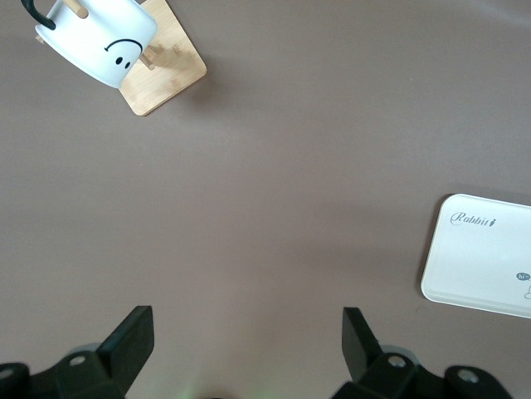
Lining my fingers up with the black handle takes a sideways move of 21 centimetres to the left.
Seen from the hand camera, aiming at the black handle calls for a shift up.
